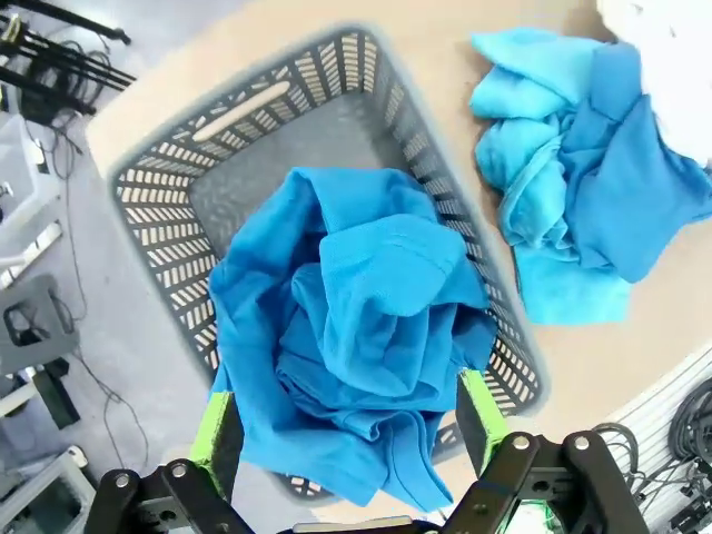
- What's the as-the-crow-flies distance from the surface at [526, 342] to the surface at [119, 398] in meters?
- I'd say 1.660 meters.
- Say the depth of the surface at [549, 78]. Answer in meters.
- That's 0.281 meters.
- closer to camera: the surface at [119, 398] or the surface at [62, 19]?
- The surface at [62, 19] is nearer.
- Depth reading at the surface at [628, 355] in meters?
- Depth: 0.383 meters.
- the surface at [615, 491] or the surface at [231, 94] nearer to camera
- I'd say the surface at [615, 491].
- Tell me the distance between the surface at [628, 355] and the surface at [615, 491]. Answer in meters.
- Approximately 0.406 meters.
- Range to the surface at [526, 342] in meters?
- Close to 0.257 meters.
